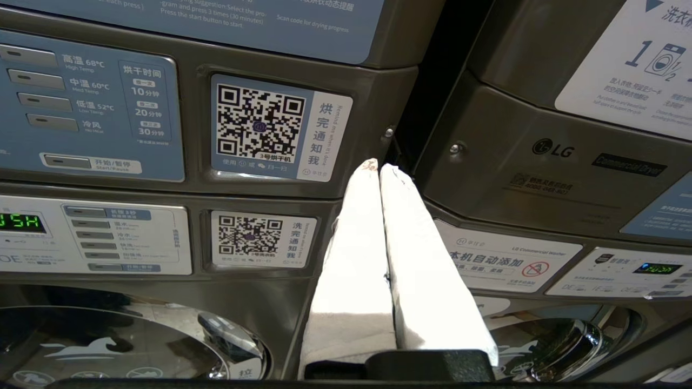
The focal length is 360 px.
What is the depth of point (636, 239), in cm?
41.4
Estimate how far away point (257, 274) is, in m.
0.405
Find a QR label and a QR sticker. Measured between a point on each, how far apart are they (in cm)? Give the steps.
QR label: at (260, 239), depth ≈ 36.3 cm
QR sticker: at (258, 114), depth ≈ 25.9 cm
Offset across the image ≈ 10.5 cm
Depth offset = 36.3 - 25.9 = 10.4 cm
Straight-line distance = √(offset across the image² + depth offset²) = √(10.5² + 10.4²) = 14.8 cm
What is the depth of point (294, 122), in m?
0.268
